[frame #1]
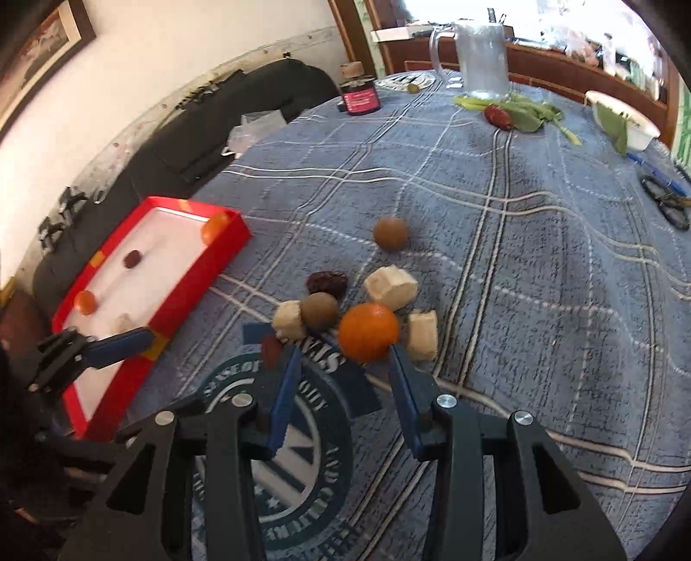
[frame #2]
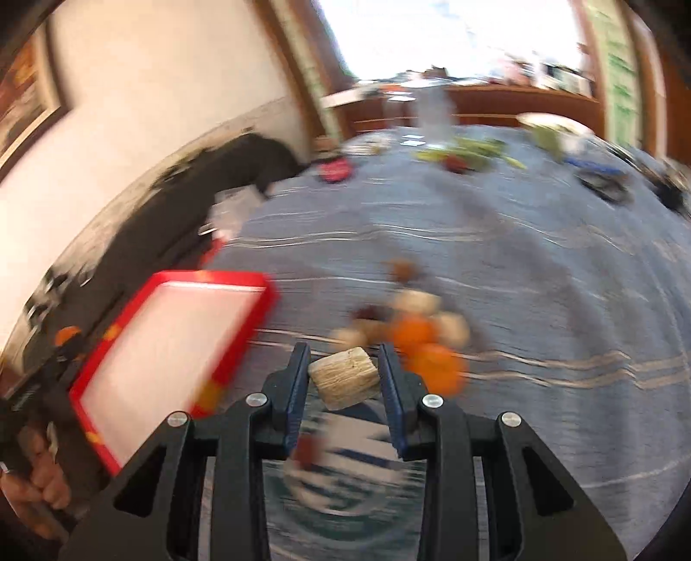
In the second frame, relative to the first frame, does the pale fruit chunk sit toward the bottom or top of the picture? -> bottom
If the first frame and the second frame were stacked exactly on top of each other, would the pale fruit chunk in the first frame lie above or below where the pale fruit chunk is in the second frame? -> above
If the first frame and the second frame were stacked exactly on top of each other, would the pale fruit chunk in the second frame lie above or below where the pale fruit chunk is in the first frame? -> below
